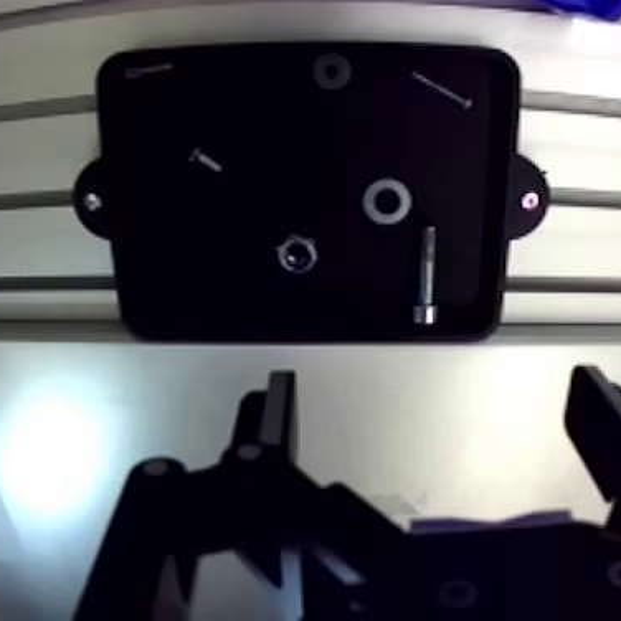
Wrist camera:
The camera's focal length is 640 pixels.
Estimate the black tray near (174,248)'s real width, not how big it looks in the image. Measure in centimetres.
15.2
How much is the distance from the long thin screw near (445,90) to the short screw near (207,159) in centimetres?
11.9
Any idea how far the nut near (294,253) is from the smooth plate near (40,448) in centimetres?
21.6
